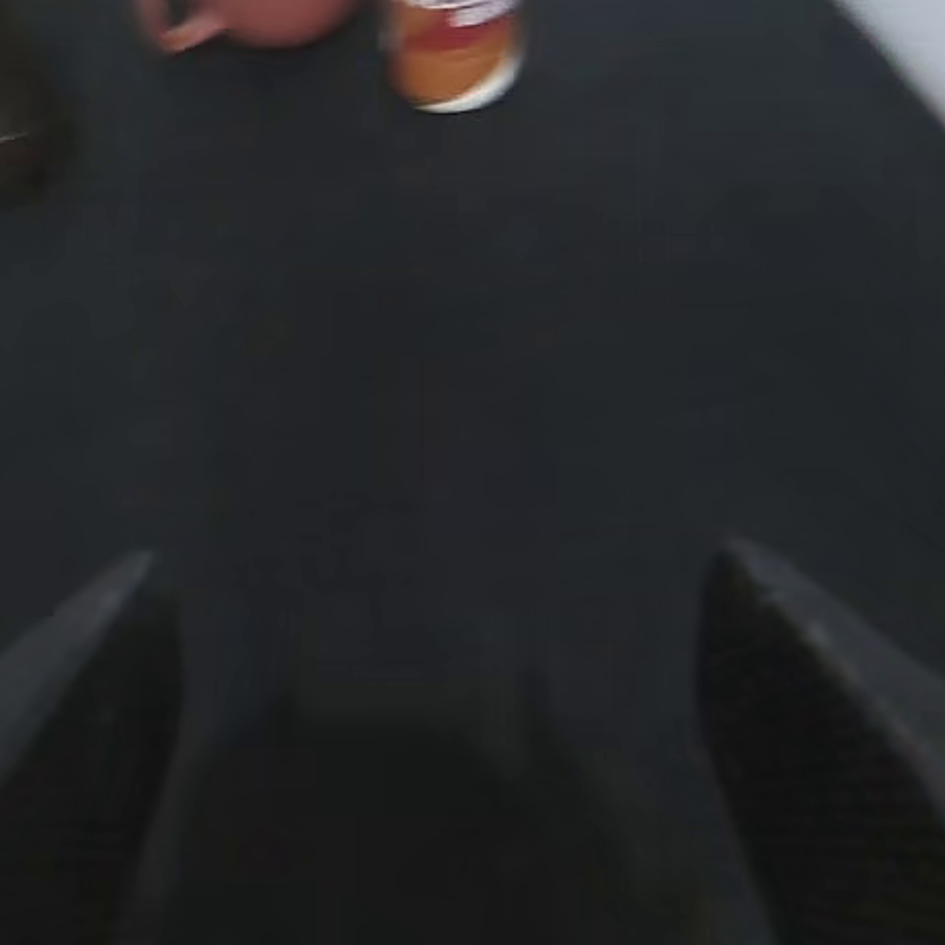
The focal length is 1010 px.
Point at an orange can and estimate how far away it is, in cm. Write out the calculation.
Pixel: (455, 29)
Endpoints: (385, 35), (518, 35)
Size in pixels = 518 - 385 = 133 px
Real size: about 5.5 cm
Distance from the camera = focal length * real size / size in pixels = 1010 * 5.5 / 133 = 41.8 cm
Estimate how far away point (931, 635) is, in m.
0.285
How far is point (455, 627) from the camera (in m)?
0.293
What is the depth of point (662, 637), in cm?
28.8
